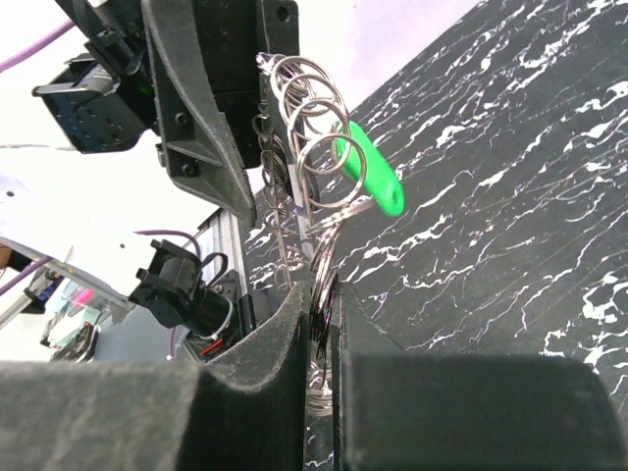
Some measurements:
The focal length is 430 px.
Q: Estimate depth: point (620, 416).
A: Close to 25.7 centimetres.
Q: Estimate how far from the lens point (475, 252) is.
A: About 41.0 centimetres.
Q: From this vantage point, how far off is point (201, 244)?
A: Depth: 85.1 centimetres.
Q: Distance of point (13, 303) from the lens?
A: The camera is 133.4 centimetres from point (13, 303).
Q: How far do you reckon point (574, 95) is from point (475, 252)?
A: They're about 21.7 centimetres apart.
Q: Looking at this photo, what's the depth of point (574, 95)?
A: 44.7 centimetres.
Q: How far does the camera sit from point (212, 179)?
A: Around 24.8 centimetres.
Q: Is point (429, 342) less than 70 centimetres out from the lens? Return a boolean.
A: true
